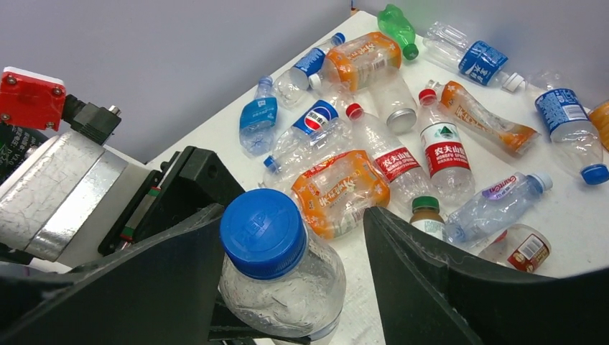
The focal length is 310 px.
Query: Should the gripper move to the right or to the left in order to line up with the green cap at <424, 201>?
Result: right
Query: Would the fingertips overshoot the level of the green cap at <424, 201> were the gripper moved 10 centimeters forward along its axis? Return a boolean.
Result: False
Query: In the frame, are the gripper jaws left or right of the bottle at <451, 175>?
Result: left
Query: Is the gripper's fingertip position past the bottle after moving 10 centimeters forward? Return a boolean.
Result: False
